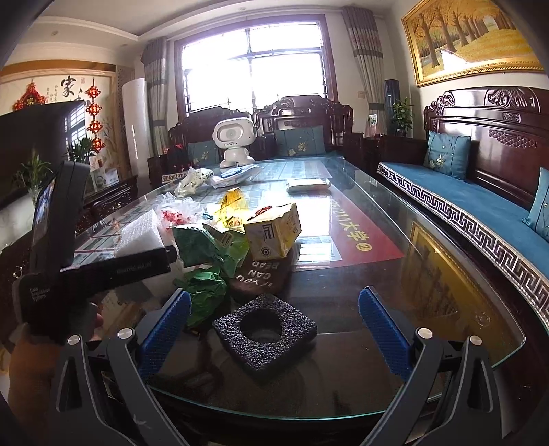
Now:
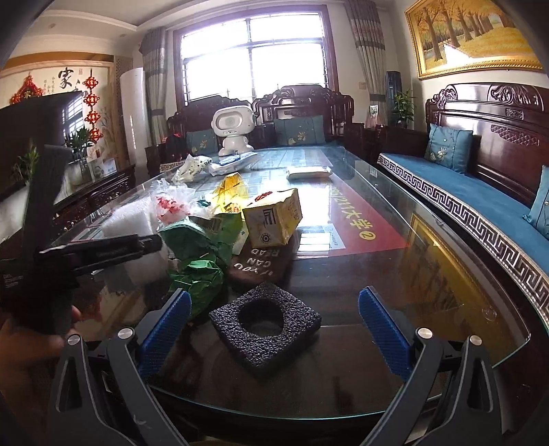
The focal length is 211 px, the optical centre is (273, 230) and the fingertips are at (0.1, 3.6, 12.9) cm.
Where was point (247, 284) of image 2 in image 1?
[248, 295]
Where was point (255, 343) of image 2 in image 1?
[255, 349]
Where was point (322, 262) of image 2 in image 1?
[319, 274]
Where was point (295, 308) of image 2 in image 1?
[293, 317]
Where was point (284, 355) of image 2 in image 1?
[282, 360]
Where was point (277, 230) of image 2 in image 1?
[276, 244]
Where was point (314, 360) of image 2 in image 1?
[311, 365]
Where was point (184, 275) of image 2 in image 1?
[189, 285]
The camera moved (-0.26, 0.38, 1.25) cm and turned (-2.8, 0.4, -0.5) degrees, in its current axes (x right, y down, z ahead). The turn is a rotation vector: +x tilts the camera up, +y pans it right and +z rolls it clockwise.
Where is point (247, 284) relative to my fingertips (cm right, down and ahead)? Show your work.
Same point in image 1: (248, 295)
Lens distortion: small
Corrected for the turn = (248, 295) rotated by (2.8, -0.4, 0.5) degrees = (246, 284)
Disparity in x = 246 - 247 = -1 px, too small to triangulate
Estimated depth: about 20.4 cm
Right of the camera = (x - centre x) * depth / focal length = (247 - 273) * 20.4 / 211 = -2.5 cm
Down from the camera = (y - centre y) * depth / focal length = (284 - 230) * 20.4 / 211 = 5.2 cm
From the fingertips = (right, down, depth) - fingertips = (-2.5, 5.2, 20.4) - (0.1, 3.6, 12.9) = (-2.6, 1.6, 7.5) cm
Between the fingers? no
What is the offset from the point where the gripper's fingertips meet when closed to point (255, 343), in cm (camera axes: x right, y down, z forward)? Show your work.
Same point in image 1: (255, 349)
Lens distortion: too large to triangulate
Estimated depth: about 13.2 cm
Right of the camera: about -1.3 cm
Down from the camera: about 7.9 cm
From the fingertips = (right, down, depth) - fingertips = (-1.3, 7.9, 13.2) - (0.1, 3.6, 12.9) = (-1.4, 4.3, 0.3) cm
Between the fingers? no
